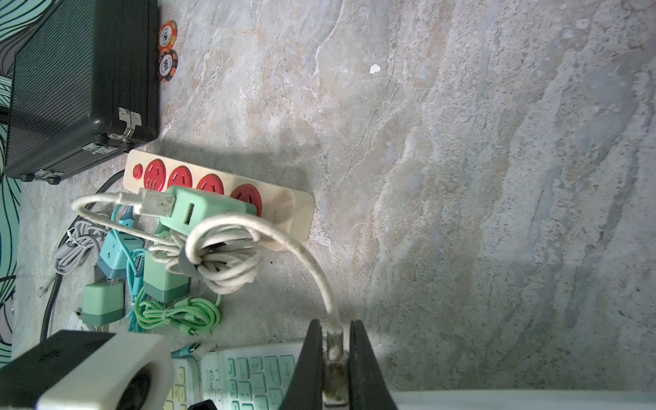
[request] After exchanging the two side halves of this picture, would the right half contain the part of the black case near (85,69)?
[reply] yes
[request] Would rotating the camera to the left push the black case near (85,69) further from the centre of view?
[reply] no
